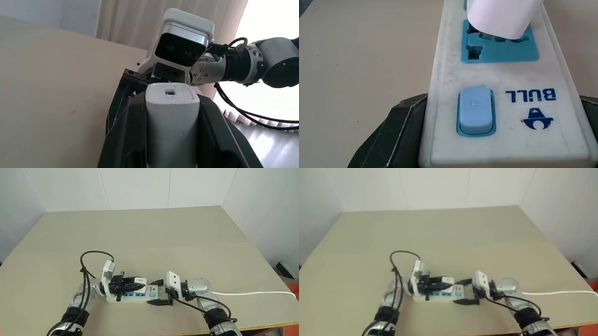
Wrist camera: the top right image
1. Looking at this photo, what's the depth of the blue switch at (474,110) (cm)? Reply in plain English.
From the lens, the blue switch at (474,110) is about 7.8cm away.
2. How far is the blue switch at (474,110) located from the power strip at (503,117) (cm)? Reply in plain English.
A string stretched from the blue switch at (474,110) to the power strip at (503,117) would measure 1.0cm.
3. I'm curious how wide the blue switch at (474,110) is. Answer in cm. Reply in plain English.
Measured across, the blue switch at (474,110) comes to 1.2cm.
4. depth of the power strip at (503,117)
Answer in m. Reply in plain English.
From the viewpoint of this photo, the power strip at (503,117) is 0.080m away.
